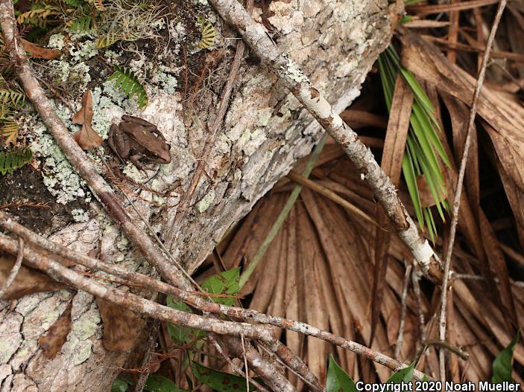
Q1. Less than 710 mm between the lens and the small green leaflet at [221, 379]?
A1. yep

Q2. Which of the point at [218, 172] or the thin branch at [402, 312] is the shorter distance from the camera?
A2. The point at [218, 172] is closer.

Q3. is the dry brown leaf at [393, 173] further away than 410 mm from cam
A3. yep

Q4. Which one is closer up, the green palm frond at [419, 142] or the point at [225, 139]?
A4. The point at [225, 139] sits closer.

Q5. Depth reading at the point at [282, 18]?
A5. The depth is 517 mm.

